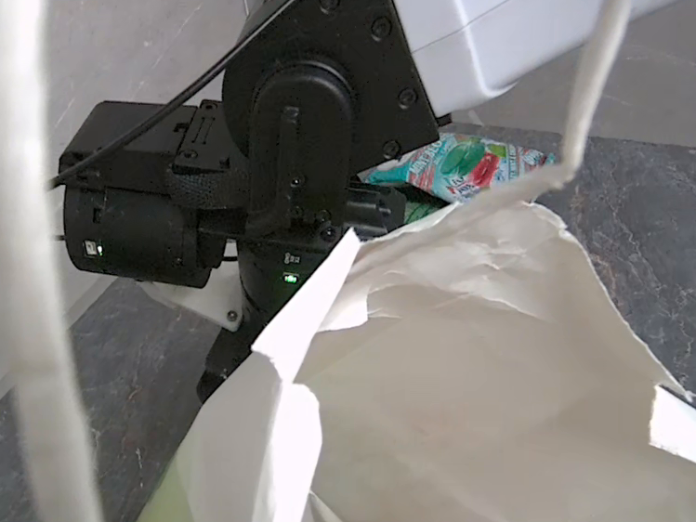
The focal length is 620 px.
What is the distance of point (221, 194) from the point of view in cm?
24.1

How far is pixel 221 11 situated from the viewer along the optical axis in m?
0.741

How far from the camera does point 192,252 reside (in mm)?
256

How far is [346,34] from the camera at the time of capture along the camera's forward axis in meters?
0.204

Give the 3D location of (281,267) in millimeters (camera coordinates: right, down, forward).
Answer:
(-29, 3, 258)

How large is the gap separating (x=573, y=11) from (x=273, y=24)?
0.299ft

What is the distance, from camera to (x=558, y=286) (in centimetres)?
21.4

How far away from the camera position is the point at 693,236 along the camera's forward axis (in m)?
0.555

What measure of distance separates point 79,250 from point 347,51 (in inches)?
5.42

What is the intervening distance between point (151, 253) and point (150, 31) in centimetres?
46.0

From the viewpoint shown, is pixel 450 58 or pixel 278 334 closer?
pixel 278 334

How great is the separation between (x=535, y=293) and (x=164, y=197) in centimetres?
14.5

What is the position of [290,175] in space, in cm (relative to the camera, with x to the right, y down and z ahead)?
(-2.1, -2.7, 21.9)

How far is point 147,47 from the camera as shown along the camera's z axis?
641mm

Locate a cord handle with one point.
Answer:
(45,385)

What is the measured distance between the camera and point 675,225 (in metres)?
0.568
